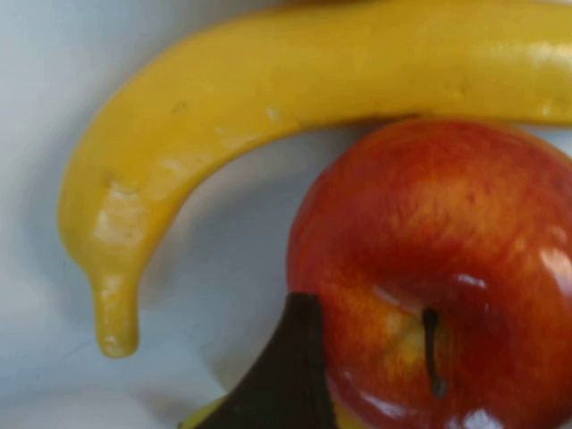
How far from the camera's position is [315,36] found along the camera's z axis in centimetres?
13.0

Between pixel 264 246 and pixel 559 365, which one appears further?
pixel 264 246

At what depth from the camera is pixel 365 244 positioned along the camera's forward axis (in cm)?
10.9

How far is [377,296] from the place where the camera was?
0.114 metres

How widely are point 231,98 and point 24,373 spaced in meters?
0.130

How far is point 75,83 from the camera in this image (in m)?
0.171

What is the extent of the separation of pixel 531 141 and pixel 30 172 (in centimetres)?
14.8

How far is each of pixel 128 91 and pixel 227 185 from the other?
48mm

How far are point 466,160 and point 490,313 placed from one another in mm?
30

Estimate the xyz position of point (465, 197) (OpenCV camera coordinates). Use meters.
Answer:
(0.035, -0.005, 0.104)

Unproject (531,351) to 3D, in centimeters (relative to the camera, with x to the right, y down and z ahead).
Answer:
(4.6, 2.3, 10.2)

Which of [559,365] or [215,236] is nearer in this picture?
[559,365]

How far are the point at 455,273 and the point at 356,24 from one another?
2.49 inches

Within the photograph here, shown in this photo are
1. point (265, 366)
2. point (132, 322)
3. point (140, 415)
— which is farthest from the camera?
point (140, 415)

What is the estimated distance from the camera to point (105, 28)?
16.6 cm

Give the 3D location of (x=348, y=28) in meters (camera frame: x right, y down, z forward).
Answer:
(0.015, -0.047, 0.129)

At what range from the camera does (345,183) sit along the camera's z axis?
0.114 m

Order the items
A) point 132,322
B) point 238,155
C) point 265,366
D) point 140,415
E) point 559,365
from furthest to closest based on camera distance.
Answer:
point 140,415 > point 132,322 > point 238,155 > point 559,365 > point 265,366

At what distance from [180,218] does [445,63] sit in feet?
0.310

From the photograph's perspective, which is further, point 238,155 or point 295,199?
point 295,199

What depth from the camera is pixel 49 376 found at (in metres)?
0.194

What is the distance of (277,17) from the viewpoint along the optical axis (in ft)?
0.434

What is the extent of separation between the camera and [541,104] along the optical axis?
0.430 ft
